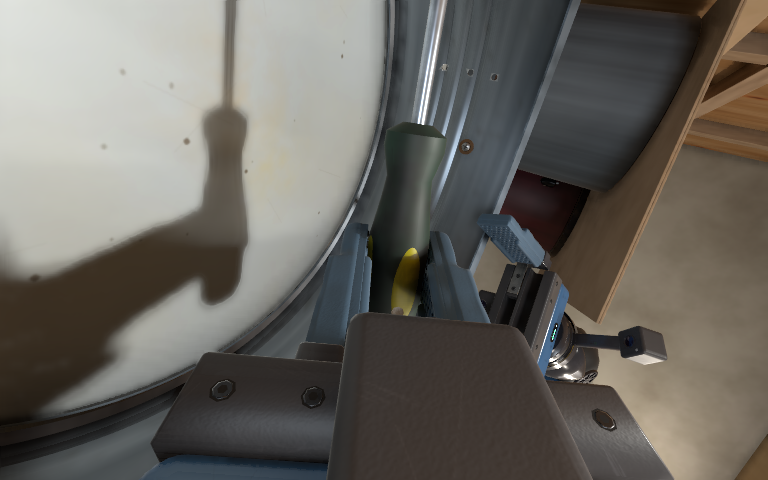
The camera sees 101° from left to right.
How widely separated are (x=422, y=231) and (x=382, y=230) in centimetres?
1.7

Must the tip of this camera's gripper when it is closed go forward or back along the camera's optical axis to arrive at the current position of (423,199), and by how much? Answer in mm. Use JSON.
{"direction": "back", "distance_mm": 26}

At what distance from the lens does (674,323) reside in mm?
1667

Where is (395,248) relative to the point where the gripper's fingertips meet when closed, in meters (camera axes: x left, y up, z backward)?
(0.000, 0.002, 0.024)

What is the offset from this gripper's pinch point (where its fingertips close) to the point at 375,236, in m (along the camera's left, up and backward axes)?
(0.009, 0.007, 0.020)

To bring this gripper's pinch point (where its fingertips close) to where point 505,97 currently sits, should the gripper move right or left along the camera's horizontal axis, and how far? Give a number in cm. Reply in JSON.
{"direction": "right", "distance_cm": 9.4}

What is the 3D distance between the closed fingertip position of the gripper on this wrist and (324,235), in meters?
0.160

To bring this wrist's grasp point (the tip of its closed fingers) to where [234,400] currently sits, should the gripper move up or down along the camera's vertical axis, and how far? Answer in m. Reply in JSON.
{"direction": "down", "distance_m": 0.025}

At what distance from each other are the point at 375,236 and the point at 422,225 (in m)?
0.021

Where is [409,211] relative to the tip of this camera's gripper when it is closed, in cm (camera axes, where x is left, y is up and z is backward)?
(-0.5, 1.7, 2.7)

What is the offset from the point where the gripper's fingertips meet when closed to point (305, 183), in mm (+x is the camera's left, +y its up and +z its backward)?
(67, 50, -91)

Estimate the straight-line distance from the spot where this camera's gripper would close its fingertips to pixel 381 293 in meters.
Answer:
0.026

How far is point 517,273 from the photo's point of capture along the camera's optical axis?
31.1cm

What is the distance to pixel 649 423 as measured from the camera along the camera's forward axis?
1.754 meters

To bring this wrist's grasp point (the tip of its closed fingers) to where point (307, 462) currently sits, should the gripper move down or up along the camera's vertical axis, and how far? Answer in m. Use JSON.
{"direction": "down", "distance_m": 0.034}

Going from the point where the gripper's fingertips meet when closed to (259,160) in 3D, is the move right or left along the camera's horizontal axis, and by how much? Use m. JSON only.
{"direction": "left", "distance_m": 0.083}

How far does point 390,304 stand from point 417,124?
0.077 m

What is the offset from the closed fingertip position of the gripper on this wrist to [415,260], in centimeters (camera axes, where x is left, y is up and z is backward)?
(-0.8, -0.3, 2.2)

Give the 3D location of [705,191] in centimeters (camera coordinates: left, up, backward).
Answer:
(-158.8, 24.0, -156.7)

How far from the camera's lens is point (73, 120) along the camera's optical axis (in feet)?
0.377
